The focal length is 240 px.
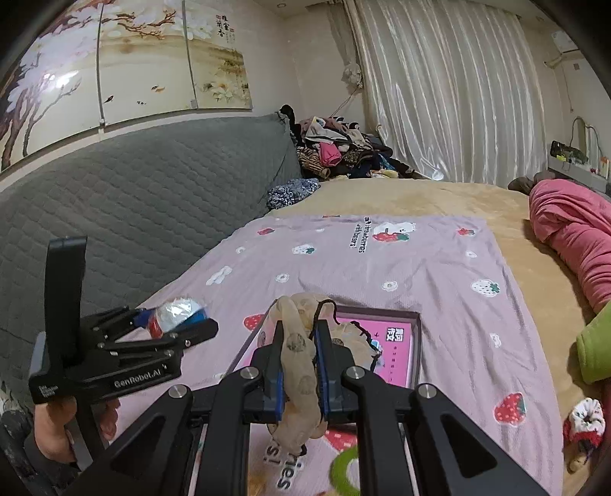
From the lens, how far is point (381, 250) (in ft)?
2.09

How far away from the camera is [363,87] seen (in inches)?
75.02

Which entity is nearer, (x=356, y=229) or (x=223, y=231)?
(x=356, y=229)

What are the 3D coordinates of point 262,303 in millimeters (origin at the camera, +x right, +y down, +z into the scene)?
(-98, 87, 547)

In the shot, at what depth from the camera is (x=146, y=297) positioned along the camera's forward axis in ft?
2.18

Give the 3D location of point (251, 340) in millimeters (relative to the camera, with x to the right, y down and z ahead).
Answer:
(-100, 143, 431)

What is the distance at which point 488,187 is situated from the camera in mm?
1058

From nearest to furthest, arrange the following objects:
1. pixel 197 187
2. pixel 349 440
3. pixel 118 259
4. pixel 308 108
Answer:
pixel 349 440
pixel 118 259
pixel 197 187
pixel 308 108

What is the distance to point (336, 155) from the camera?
63.16 inches

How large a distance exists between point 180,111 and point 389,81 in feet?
6.47

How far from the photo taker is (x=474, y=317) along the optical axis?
364 mm

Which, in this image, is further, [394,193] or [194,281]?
[394,193]

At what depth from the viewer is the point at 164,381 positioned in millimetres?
123

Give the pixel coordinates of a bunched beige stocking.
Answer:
(296,366)

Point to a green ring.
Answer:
(343,473)

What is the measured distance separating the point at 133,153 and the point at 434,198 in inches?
51.77

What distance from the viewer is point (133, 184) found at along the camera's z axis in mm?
628

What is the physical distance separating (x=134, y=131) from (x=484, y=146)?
9.424ft

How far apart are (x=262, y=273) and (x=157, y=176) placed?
569mm
